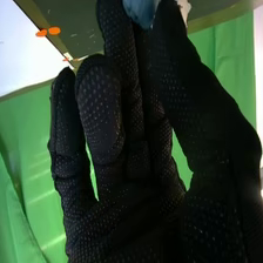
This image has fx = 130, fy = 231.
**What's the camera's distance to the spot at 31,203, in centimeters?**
72.8 cm.

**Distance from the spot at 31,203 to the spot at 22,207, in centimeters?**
4.0 cm.

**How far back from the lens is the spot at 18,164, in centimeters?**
70.3 cm.

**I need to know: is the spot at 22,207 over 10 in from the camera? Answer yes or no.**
Yes.

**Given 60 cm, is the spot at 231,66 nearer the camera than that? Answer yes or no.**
No.

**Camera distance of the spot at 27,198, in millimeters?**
722 mm.

